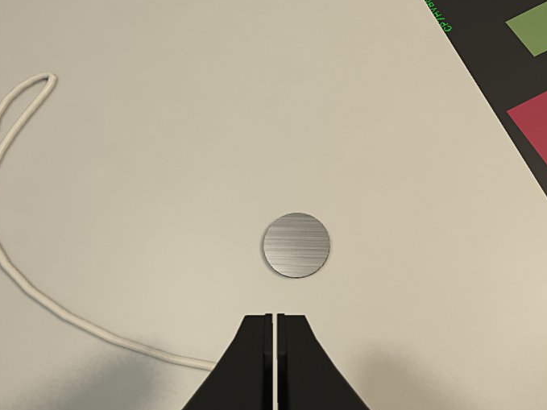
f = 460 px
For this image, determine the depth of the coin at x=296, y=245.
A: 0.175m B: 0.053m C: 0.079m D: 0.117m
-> A: 0.175m
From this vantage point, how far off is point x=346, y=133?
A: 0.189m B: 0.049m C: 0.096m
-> A: 0.189m
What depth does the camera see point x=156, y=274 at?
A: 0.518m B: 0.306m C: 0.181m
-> C: 0.181m
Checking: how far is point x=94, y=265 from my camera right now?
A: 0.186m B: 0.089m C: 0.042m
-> A: 0.186m
